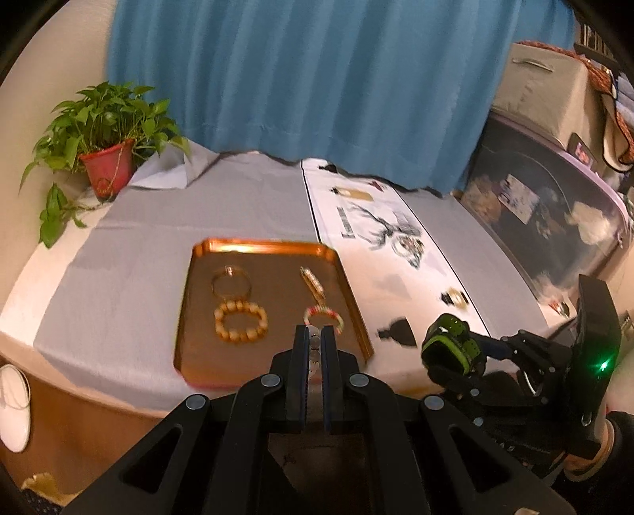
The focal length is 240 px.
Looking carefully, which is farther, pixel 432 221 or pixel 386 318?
pixel 432 221

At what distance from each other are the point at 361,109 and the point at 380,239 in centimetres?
40.2

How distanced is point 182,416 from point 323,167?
2.699 feet

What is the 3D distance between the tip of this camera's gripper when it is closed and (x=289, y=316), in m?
0.21

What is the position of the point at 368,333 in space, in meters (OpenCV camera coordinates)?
(0.073, 0.090, 0.325)

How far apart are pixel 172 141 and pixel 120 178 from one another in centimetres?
16.1

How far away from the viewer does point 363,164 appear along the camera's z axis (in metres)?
0.71

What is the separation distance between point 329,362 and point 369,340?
243 millimetres

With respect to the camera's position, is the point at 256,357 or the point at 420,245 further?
the point at 420,245

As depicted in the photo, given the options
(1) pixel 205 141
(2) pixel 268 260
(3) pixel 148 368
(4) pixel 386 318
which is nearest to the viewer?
(3) pixel 148 368

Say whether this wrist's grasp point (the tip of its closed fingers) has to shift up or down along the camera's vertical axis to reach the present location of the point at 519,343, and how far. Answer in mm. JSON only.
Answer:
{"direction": "down", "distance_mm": 34}

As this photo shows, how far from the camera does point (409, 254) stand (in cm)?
51.6

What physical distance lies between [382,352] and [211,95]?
0.76m

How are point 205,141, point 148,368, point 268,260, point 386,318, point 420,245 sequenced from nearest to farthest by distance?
1. point 148,368
2. point 386,318
3. point 268,260
4. point 420,245
5. point 205,141

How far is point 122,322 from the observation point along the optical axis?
0.26 m

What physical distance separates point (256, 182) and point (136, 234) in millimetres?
339

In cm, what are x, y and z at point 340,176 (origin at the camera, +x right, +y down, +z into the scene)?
(8.2, -30.2, 75.5)

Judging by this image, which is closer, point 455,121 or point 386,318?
point 386,318

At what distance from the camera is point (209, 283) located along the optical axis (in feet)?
1.14

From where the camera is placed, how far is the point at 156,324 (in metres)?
0.28

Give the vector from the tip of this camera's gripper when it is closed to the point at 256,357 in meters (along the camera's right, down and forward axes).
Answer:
(-0.073, 0.075, 0.154)

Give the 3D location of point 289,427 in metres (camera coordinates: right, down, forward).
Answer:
(-0.008, 0.047, 0.061)

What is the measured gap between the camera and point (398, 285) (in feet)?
1.43

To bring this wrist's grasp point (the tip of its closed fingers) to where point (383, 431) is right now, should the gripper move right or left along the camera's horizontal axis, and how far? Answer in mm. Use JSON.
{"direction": "right", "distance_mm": 18}

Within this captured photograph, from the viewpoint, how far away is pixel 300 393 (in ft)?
0.23

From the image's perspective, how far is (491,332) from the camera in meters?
0.40

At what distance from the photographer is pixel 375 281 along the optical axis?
429 millimetres
